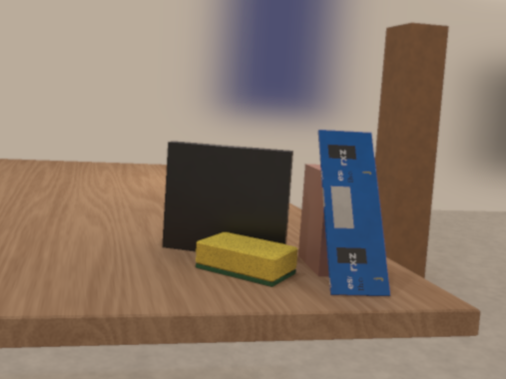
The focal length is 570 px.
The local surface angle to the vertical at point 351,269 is 27 degrees.
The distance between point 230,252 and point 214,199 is 4.1 inches.
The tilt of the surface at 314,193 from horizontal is 90 degrees.
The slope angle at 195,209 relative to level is 90 degrees.
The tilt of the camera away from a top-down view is 81 degrees.
